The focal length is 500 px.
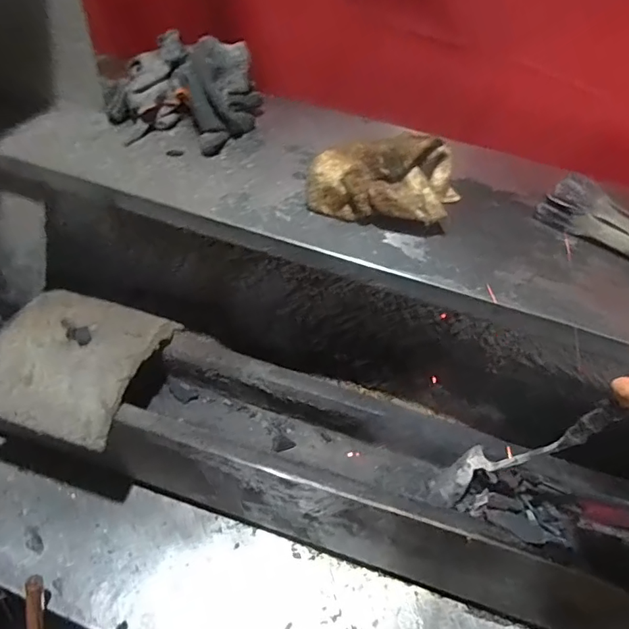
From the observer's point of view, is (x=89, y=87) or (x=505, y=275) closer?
(x=505, y=275)

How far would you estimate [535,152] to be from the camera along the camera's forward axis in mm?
1240

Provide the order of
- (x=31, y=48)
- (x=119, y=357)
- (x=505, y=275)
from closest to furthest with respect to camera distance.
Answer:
(x=505, y=275), (x=119, y=357), (x=31, y=48)

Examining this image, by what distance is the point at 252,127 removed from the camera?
743mm

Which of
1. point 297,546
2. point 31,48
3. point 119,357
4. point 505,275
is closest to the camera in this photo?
point 505,275

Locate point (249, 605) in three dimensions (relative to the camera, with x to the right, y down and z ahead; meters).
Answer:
(-0.090, 0.401, 0.684)

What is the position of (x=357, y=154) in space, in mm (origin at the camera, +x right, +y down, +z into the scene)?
(54, -198, 616)

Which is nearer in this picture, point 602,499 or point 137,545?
point 602,499

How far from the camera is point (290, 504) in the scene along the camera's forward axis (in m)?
0.655

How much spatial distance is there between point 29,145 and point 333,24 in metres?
0.699

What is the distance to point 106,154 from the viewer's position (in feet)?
2.228

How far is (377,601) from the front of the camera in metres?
0.692

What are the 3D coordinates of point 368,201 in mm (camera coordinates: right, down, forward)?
(65, -135, 590)

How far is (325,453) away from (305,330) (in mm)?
208

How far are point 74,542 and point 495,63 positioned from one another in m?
1.223

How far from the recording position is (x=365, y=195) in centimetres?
58.7

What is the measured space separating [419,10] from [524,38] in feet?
0.796

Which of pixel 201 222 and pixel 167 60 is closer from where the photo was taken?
pixel 201 222

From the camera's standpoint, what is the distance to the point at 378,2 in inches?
40.43

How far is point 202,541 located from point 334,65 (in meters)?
0.998

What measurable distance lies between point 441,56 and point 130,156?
30.15 inches

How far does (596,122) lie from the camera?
1.130 metres

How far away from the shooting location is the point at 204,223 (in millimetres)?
611
